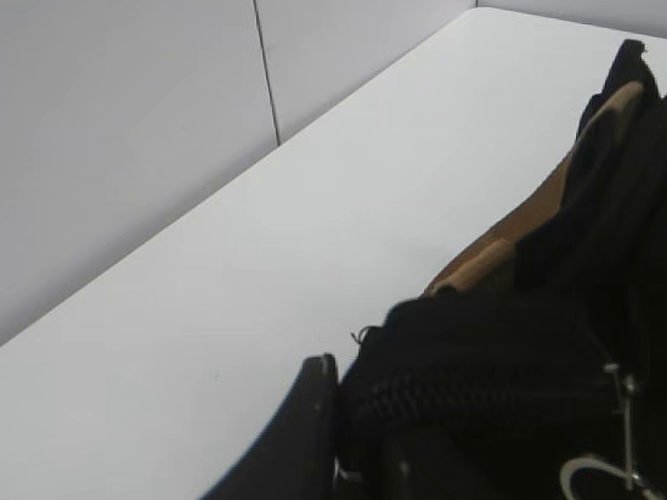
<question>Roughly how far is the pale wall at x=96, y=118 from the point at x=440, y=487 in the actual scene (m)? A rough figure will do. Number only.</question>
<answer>0.44</answer>
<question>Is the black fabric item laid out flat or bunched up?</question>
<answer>Bunched up</answer>
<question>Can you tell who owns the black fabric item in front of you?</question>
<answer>No, I can't tell who owns it from this photo.</answer>
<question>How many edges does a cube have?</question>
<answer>A cube has 12 edges.</answer>
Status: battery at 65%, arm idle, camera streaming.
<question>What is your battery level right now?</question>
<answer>My battery is at 65%.</answer>
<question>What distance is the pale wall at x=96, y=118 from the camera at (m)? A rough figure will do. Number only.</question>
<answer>0.45</answer>
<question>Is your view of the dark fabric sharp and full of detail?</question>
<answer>No, the dark fabric looks soft and underexposed, so much of its detail is lost.</answer>
